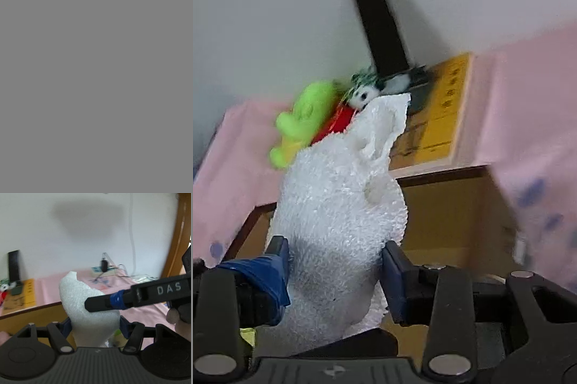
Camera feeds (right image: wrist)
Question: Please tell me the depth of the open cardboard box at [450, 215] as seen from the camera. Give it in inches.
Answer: roughly 14 inches

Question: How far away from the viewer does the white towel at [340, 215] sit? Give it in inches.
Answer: roughly 6 inches

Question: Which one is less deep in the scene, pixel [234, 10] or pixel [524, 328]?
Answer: pixel [524, 328]

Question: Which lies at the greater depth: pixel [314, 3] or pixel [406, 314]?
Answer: pixel [314, 3]

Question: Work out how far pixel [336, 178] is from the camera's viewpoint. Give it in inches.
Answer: roughly 6 inches

